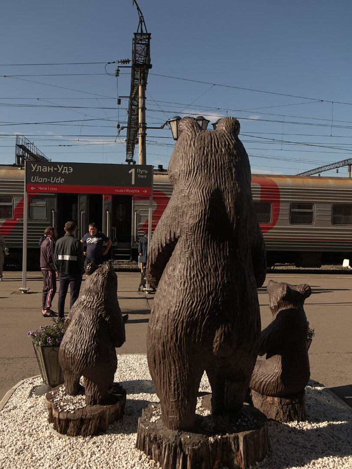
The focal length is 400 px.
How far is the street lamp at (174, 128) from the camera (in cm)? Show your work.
Opposite edges: (177, 115), (174, 140)
Real size ≈ 37.0 cm
Apparent size = sqrt((177 - 174)^2 + (140 - 115)^2) = 25 px
Depth = focal length * real size / apparent size = 400 * 37.0 / 25 = 592.0 cm
